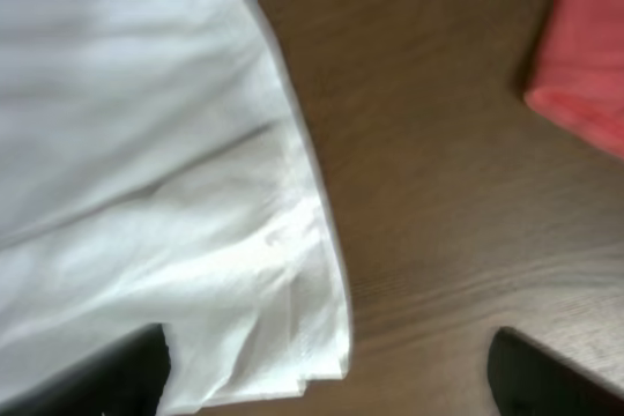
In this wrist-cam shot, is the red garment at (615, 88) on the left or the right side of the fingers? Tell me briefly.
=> Right.
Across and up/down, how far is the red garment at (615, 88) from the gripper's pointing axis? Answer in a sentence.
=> Go 14.1 centimetres to the right and 4.8 centimetres up.
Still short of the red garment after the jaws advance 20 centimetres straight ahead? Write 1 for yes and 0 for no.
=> 0
